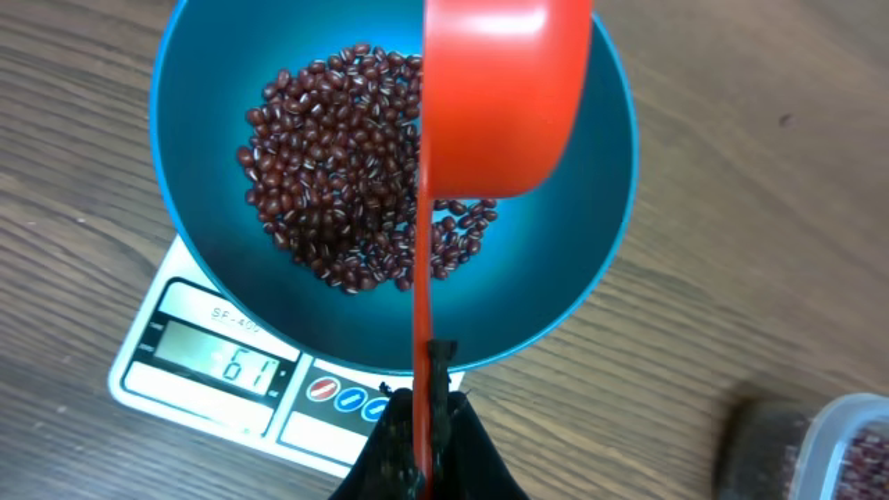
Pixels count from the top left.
Given the red-orange plastic scoop seen at [504, 46], is the display seen at [196, 349] left or right of it in the image?
Left

Which way does the red-orange plastic scoop seen at [504, 46] need to move relative to the camera to reach the scale seen at [209, 374], farther or closer?
Farther

The blue bowl seen at [510, 293] stays where it is. Does the red-orange plastic scoop seen at [504, 46] need to move up or down in the image to get there?
Down

Taking the blue bowl seen at [510, 293] as the fixed target, in which direction, right or left, must the scale seen at [209, 374] travel within the frame?
Right

Suppose the display seen at [196, 349] doesn't move. Would the red-orange plastic scoop seen at [504, 46] have to travel farther from the camera or closer to the camera to reach it?
Farther

With respect to the scale seen at [209, 374], does the blue bowl seen at [510, 293] appear down or up in the frame?
Up

Camera-relative depth: does the red-orange plastic scoop seen at [504, 46] move closer or farther to get to the blue bowl seen at [510, 293]?
Farther

